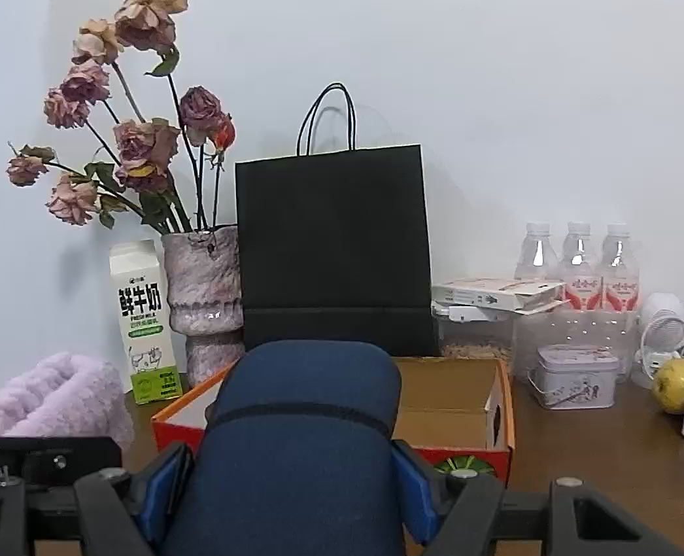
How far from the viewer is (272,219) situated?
2.088 ft

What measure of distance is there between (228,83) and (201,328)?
39.6cm

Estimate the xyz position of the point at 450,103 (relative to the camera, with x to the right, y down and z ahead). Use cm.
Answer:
(16.1, -25.5, 66.8)

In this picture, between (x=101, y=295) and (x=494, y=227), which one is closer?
(x=494, y=227)

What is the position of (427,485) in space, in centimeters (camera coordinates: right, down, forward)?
(2.0, 4.5, 9.9)

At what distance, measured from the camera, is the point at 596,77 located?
0.609m

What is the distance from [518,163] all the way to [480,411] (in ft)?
1.147

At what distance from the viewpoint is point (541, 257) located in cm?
65.0

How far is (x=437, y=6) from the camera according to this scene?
2.116 feet

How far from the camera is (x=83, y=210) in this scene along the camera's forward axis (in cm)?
58.1

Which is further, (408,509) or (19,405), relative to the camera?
(19,405)

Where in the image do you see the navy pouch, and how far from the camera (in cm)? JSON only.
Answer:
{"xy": [301, 439], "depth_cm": 12.0}

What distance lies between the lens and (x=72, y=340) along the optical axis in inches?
34.62

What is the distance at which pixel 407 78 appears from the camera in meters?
0.675

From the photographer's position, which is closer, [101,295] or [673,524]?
[673,524]

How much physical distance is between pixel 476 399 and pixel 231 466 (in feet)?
1.662

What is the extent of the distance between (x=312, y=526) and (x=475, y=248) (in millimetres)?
639

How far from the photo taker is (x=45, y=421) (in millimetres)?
154
